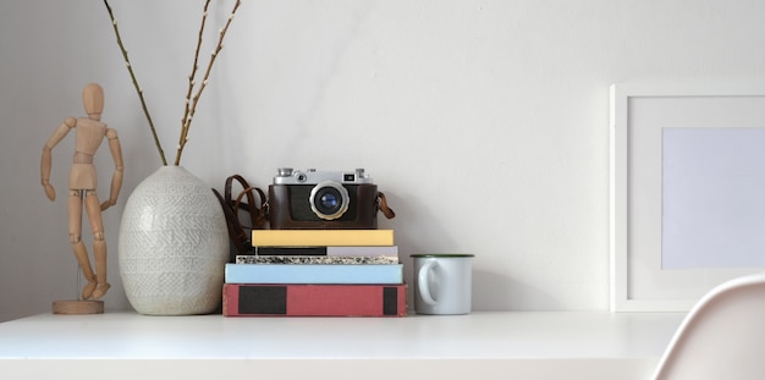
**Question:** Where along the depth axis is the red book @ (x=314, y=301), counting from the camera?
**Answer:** 1.994 meters

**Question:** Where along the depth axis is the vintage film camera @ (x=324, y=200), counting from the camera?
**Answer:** 2.047 meters

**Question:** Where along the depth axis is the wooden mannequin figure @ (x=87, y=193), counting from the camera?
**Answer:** 2.082 meters

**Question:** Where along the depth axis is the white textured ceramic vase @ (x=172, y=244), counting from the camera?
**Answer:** 2.008 meters

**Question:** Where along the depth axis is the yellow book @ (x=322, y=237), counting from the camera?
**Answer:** 2.030 meters

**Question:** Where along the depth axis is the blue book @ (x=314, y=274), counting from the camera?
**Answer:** 1.999 meters

